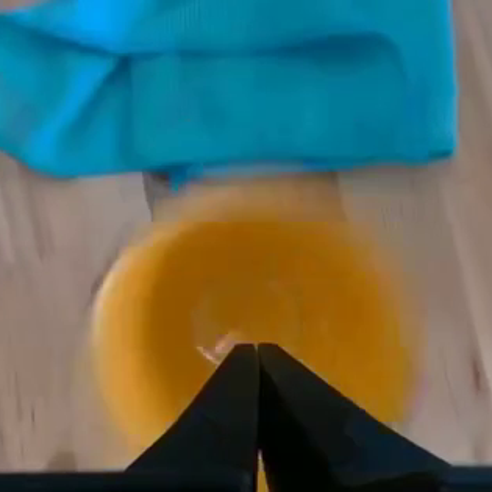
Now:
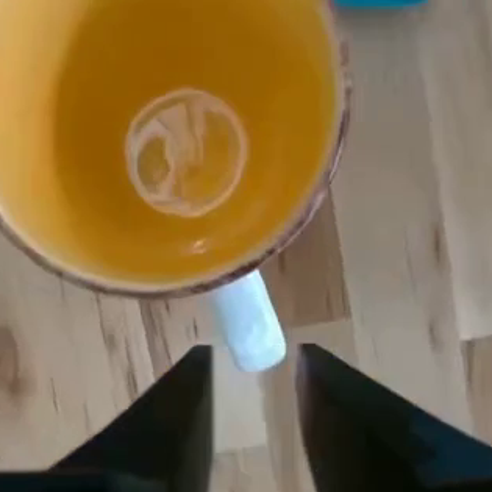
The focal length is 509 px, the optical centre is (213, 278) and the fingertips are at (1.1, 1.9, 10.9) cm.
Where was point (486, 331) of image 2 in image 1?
out of view
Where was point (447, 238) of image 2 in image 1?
[486, 367]
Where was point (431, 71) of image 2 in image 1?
[457, 217]
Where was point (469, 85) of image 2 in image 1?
out of view
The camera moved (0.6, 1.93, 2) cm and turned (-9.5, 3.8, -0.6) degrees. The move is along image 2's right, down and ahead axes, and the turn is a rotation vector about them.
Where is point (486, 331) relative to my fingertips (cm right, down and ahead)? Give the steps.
Same point in image 1: out of view, so can't triangulate
Depth by eye ≈ 21.5 cm
Right of the camera = (x − centre x) × depth / focal length = (486 − 213) × 21.5 / 509 = 11.5 cm
Down from the camera = (y − centre y) × depth / focal length = (331 − 278) × 21.5 / 509 = 2.2 cm
Offset = (right, down, depth) − fingertips = (11.5, 2.2, 21.5) − (1.1, 1.9, 10.9) = (10.4, 0.3, 10.6) cm
Between the fingers? no
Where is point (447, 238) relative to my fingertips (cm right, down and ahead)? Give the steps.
Same point in image 1: (486, 367)
Lens distortion: small
Corrected for the turn = (486, 367) rotated by (9.5, -3.8, 0.6) degrees = (440, 283)
Shift in y = 283 − 238 = 45 px
Pixels from centre = 283 − 278 = 5 px
Depth = (focal length × move down − pixels from centre × move ahead) / shift = (509 × 1.93 − 5 × 2) / 45 = (982.37 − 10) / 45 = 972.37 / 45 = 21.6 cm
Right of the camera = (x − centre x) × depth / focal length = (447 − 213) × 21.6 / 509 = 9.9 cm
Down from the camera = (y − centre y) × depth / focal length = (238 − 278) × 21.6 / 509 = -1.7 cm
Offset = (right, down, depth) − fingertips = (9.9, -1.7, 21.6) − (1.1, 1.9, 10.9) = (8.8, -3.6, 10.7) cm
Between the fingers? no
